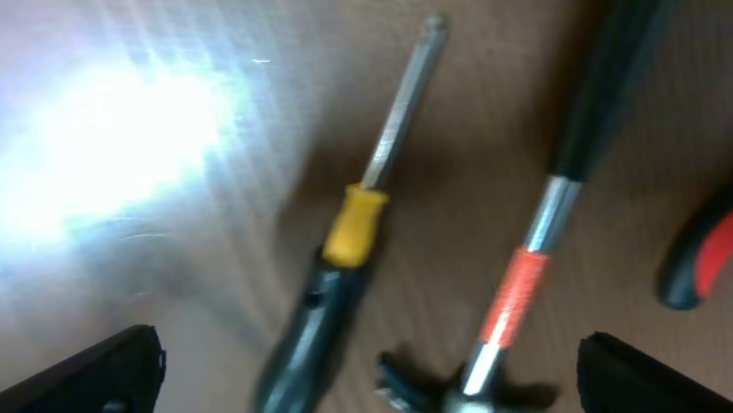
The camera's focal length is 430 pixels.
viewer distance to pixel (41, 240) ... 0.139 meters
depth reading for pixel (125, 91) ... 0.123 meters
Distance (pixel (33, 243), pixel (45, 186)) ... 0.021 meters
